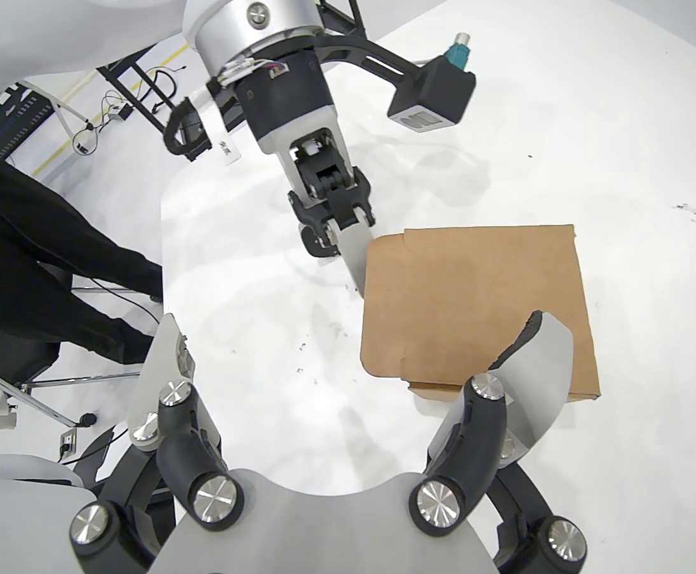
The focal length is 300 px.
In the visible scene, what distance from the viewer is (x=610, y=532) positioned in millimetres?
154

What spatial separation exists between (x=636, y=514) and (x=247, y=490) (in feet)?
0.72

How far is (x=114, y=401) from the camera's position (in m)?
1.16

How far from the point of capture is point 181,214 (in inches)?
16.28

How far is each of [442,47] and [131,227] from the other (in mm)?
1763

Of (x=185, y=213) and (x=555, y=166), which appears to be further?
(x=185, y=213)

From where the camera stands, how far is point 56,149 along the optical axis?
91.98 inches

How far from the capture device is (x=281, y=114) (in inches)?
6.63

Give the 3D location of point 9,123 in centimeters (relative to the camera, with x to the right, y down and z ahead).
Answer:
(-217.4, -106.4, 174.2)

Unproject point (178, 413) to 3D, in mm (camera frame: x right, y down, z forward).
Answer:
(-45, 33, 76)

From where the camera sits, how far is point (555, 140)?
0.833 ft

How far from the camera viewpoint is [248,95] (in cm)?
17.2

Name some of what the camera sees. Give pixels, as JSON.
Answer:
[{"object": "carton", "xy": [477, 291]}]

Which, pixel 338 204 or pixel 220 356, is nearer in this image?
pixel 338 204

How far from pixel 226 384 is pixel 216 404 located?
2.0 cm

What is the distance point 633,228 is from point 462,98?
15.1 cm

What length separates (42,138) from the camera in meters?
2.37

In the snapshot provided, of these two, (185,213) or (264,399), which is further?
(185,213)
